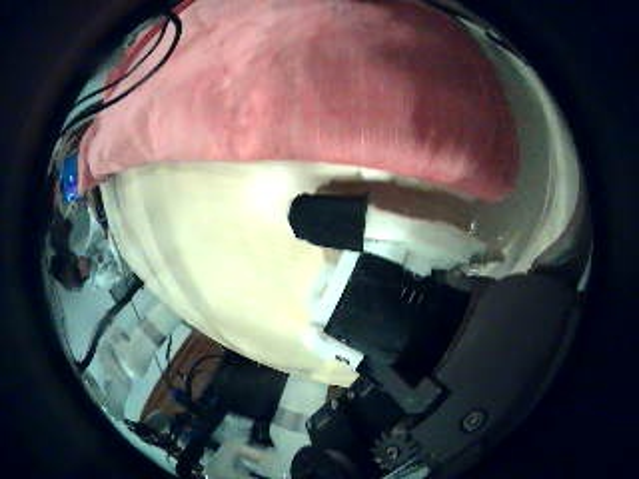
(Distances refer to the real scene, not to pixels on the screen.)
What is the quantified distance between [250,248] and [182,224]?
6.5 cm

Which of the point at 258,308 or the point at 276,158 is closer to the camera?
the point at 276,158

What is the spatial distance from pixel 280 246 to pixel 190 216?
70 mm

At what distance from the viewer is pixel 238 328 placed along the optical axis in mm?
156

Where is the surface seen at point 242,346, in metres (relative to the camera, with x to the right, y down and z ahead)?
(-0.121, 0.186, 0.201)

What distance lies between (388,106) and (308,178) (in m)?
0.039

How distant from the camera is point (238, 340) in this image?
187mm

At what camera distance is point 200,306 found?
163 millimetres

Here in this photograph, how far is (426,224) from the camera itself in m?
0.052

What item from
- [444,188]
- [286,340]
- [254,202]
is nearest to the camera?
[444,188]

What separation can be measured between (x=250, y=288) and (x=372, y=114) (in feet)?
0.394

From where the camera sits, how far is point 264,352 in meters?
0.182

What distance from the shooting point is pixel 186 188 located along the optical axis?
0.240 ft

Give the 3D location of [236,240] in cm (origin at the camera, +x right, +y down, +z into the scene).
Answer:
(-4.5, 0.3, 8.2)

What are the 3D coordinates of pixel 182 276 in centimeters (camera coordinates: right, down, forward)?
(-15.3, 4.7, 13.4)

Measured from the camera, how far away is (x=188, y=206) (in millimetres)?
80

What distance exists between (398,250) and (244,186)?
0.246ft

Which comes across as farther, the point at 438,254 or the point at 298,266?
the point at 298,266

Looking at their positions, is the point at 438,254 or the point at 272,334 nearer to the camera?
the point at 438,254

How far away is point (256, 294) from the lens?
0.103 m

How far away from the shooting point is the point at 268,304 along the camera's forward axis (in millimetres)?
106

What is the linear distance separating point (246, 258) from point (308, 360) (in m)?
0.162

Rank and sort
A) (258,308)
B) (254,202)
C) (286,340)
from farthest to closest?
1. (286,340)
2. (258,308)
3. (254,202)
